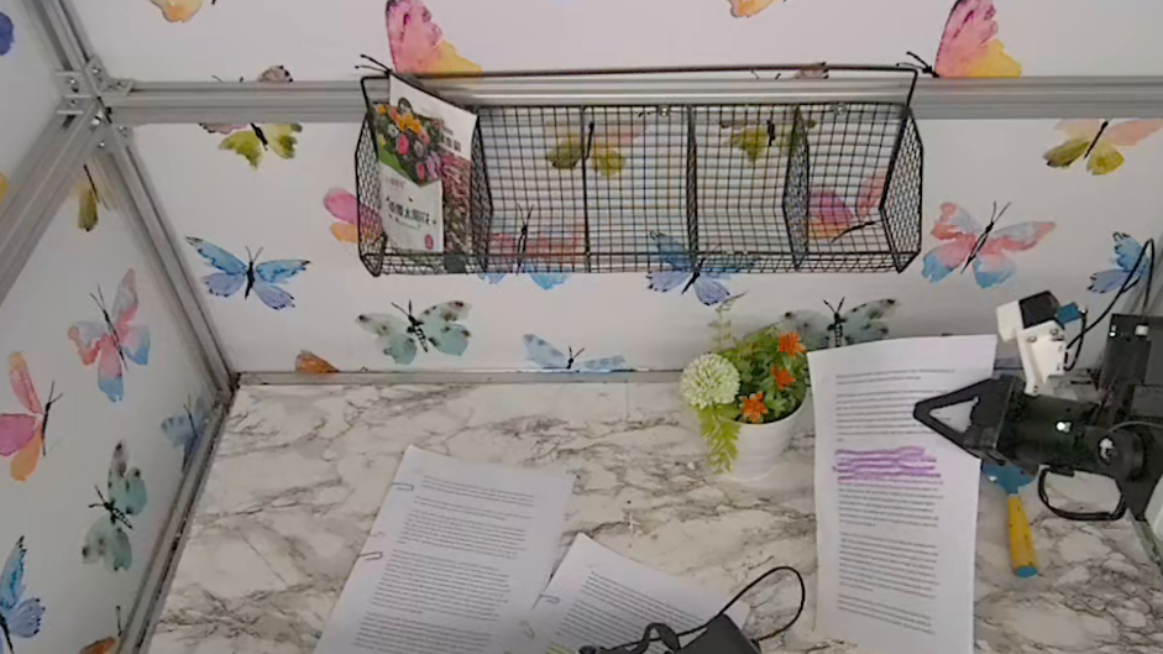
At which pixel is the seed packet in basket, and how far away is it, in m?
(418, 140), 0.901 m
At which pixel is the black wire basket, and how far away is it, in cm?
(738, 166), 98.7 cm
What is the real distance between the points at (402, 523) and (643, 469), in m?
0.294
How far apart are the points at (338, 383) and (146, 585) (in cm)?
34.3
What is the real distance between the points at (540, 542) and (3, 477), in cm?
53.1
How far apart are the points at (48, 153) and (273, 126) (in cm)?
21.5
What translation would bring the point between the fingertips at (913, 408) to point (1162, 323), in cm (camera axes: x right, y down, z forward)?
12.1, -5.0, -18.1
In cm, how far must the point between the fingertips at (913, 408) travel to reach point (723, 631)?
30.3
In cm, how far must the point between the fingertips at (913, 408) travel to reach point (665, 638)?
32.8
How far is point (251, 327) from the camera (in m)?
1.202
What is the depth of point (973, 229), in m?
1.108
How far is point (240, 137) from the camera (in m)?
1.004
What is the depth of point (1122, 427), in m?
0.652
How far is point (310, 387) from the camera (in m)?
1.249
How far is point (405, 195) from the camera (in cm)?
93.8
